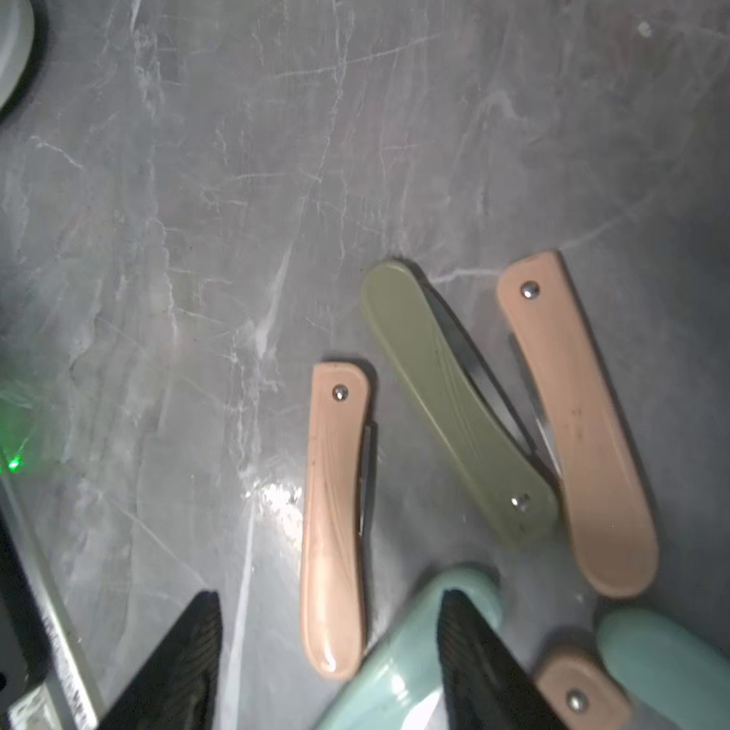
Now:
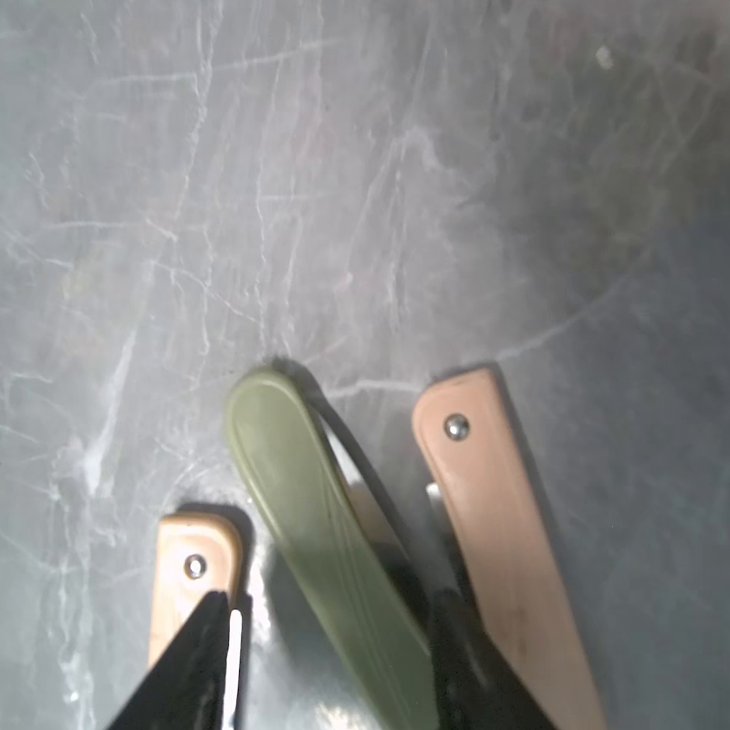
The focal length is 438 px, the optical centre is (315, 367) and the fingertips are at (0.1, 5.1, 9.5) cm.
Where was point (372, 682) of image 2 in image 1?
[468, 466]
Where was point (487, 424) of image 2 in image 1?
[553, 288]
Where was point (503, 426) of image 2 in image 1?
[565, 291]
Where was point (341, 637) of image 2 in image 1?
[445, 431]
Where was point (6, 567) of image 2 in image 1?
[200, 408]
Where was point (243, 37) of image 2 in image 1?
[369, 38]
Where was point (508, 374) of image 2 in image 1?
[569, 259]
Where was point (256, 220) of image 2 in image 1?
[379, 164]
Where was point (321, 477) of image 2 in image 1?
[431, 329]
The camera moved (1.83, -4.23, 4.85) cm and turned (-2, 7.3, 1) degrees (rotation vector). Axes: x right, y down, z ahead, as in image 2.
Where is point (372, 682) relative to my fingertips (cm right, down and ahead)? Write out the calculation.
Same point in image 1: (468, 466)
Lens distortion: small
With the camera's turn undone = (468, 466) rotated by (2, -7.3, -1) degrees = (408, 445)
Disparity in y = 445 - 682 = -237 px
Pixels from centre = 445 - 367 = 78 px
Depth = (focal length · move down - pixels from centre · move ahead) / disparity = (438 · (-4.23) - 78 · 4.85) / (-237) = (-1852.74 - 378.3) / (-237) = -2231.04 / (-237) = 9.4 cm
Right of the camera ≈ 1.2 cm
Down from the camera ≈ 6.3 cm
Offset = (right, down, depth) - fingertips = (1.2, 6.3, 9.4) - (0.1, 5.1, 9.5) = (1.1, 1.2, -0.1) cm
Between the fingers? maybe
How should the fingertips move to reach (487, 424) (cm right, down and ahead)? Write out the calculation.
Same point in image 1: (553, 288)
Lens distortion: small
With the camera's turn undone = (553, 288) rotated by (2, -7.3, -1) degrees = (485, 274)
Disparity in y = 274 - 424 = -150 px
Pixels from centre = 274 - 367 = -93 px
Depth = (focal length · move down - pixels from centre · move ahead) / disparity = (438 · (-4.23) - (-93) · 4.85) / (-150) = (-1852.74 - (-451.05)) / (-150) = -1401.69 / (-150) = 9.3 cm
Right of the camera = (x - centre x) · depth / focal length = (487 - 315) · 9.3 / 438 = 3.7 cm
Down from the camera = (y - centre y) · depth / focal length = (424 - 367) · 9.3 / 438 = 1.2 cm
Offset = (right, down, depth) - fingertips = (3.7, 1.2, 9.3) - (0.1, 5.1, 9.5) = (3.6, -3.9, -0.2) cm
Between the fingers? no
